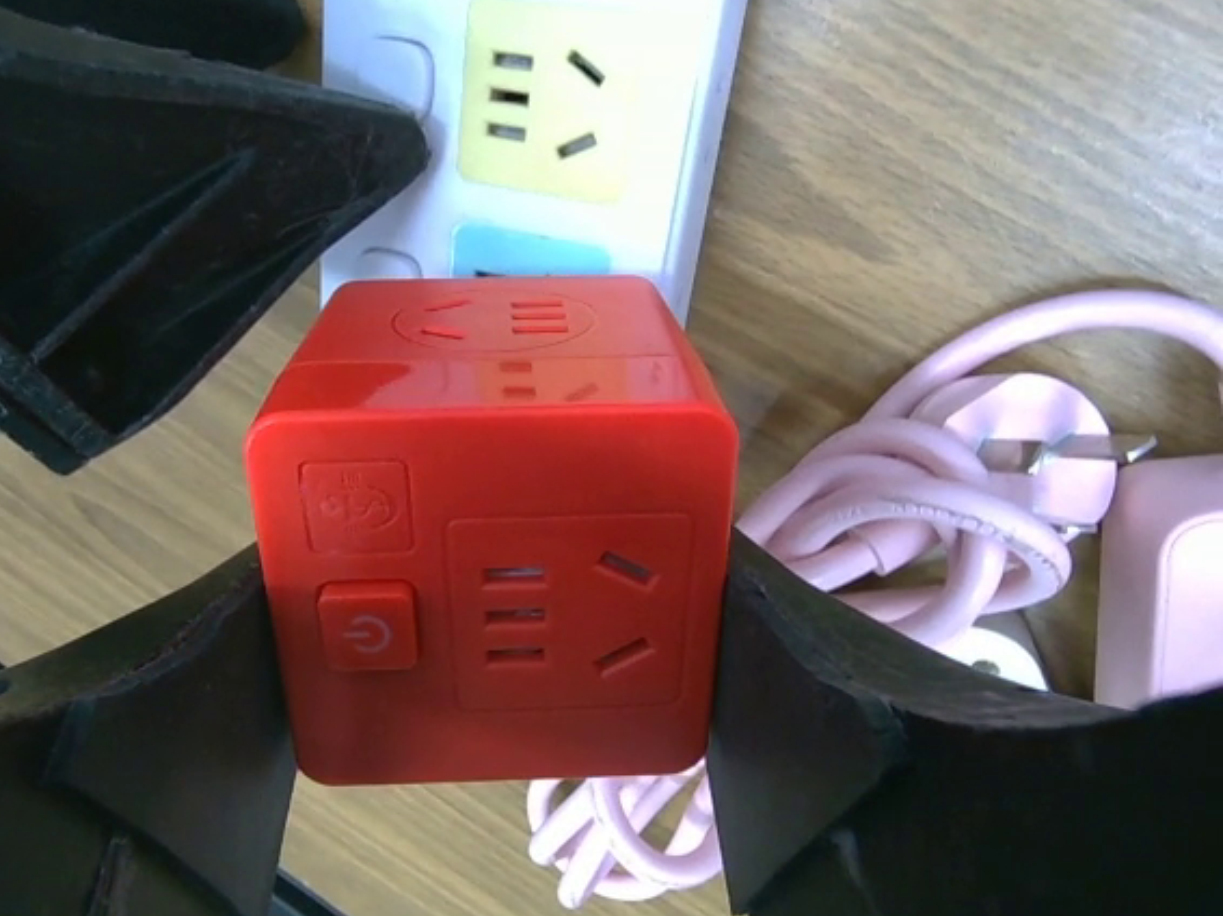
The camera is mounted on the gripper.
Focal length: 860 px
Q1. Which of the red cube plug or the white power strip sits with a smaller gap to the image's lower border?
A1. the red cube plug

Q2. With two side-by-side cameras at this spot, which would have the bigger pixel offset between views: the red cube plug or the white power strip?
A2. the red cube plug

